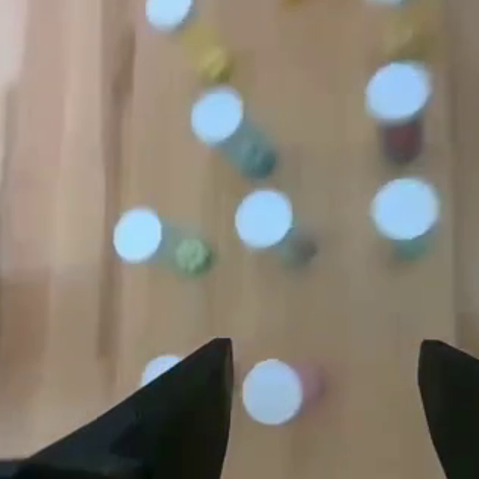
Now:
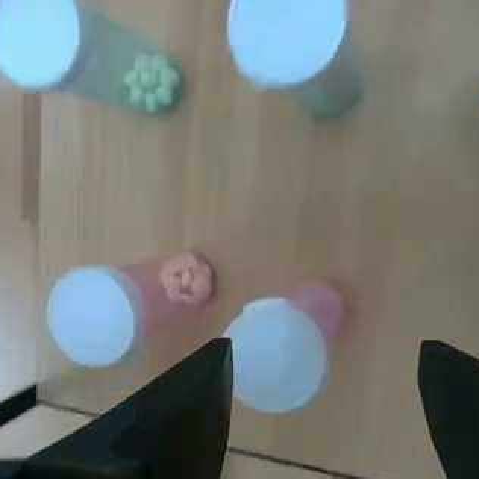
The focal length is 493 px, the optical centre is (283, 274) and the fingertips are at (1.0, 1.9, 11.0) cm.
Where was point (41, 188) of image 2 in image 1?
[121, 327]
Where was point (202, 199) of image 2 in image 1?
[225, 321]
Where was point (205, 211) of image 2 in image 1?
[228, 328]
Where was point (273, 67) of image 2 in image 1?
[259, 238]
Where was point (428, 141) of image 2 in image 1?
[358, 274]
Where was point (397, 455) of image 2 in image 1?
out of view
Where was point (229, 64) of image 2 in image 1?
[237, 240]
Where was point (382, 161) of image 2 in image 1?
[333, 287]
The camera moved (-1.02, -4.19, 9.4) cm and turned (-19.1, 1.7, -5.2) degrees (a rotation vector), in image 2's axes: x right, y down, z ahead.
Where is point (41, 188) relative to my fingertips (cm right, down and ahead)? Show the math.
Match in image 1: (121, 327)
Lens distortion: small
Without the rotation = (121, 327) rotated by (19.1, -1.7, 5.2) degrees = (104, 144)
Parallax in x = 104 − 41 = 63 px
Pixels from centre = 104 − 283 = -179 px
Depth = (focal length × move right − pixels from centre × move ahead) ÷ parallax = (493 × (-1.02) − (-179) × 9.4) ÷ 63 = (-502.86 − (-1682.6)) ÷ 63 = 1179.74 ÷ 63 = 18.7 cm
Right of the camera = (x − centre x) × depth ÷ focal length = (41 − 283) × 18.7 ÷ 493 = -9.2 cm
Down from the camera = (y − centre y) × depth ÷ focal length = (188 − 274) × 18.7 ÷ 493 = -3.3 cm
From the fingertips = (right, down, depth) − fingertips = (-9.2, -3.3, 18.7) − (1.0, 1.9, 11.0) = (-10.2, -5.2, 7.7) cm
Would closing now pinch that exact spot? no
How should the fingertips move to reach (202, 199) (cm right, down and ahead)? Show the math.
Match in image 1: (225, 321)
Lens distortion: small
Without the rotation = (225, 321) rotated by (19.1, -1.7, 5.2) degrees = (212, 148)
Parallax in y = 148 − 199 = -51 px
Pixels from centre = 148 − 274 = -126 px
Depth = (focal length × move down − pixels from centre × move ahead) ÷ parallax = (493 × (-4.19) − (-126) × 9.4) ÷ (-51) = (-2065.67 − (-1184.4)) ÷ (-51) = -881.27 ÷ (-51) = 17.3 cm
Right of the camera = (x − centre x) × depth ÷ focal length = (202 − 283) × 17.3 ÷ 493 = -2.8 cm
Down from the camera = (y − centre y) × depth ÷ focal length = (199 − 274) × 17.3 ÷ 493 = -2.6 cm
From the fingertips = (right, down, depth) − fingertips = (-2.8, -2.6, 17.3) − (1.0, 1.9, 11.0) = (-3.8, -4.5, 6.3) cm
Would closing now pinch that exact spot? no
